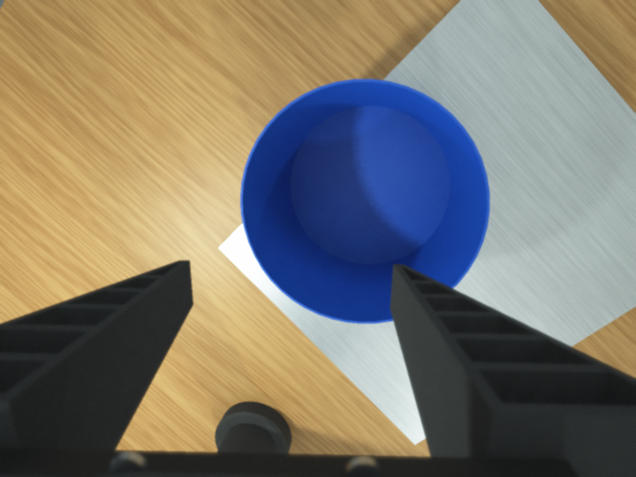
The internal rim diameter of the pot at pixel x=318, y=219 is 174 millimeters.
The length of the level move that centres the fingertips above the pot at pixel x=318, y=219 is 12 millimeters.
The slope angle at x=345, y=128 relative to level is 0°.
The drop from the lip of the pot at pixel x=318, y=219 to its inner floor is 99 millimeters.
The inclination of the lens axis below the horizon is 71°.
